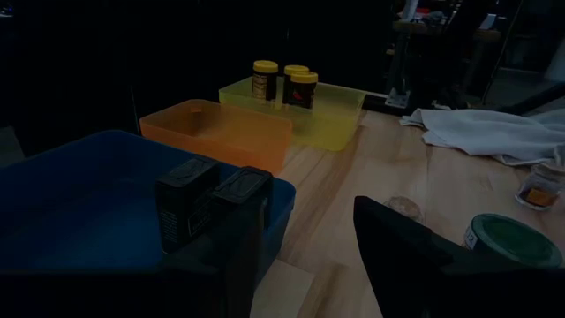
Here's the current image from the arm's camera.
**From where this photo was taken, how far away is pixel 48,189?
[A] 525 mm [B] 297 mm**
B

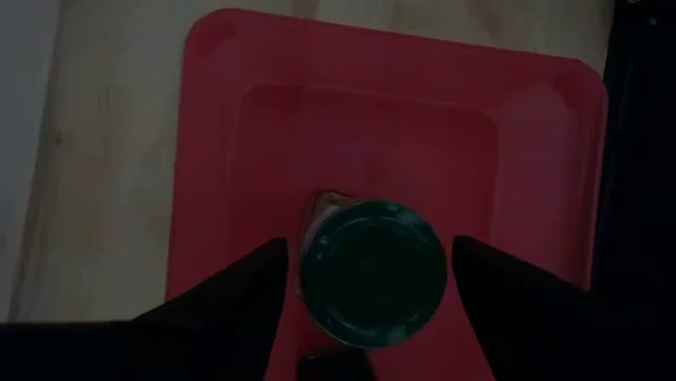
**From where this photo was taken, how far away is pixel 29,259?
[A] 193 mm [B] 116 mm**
A

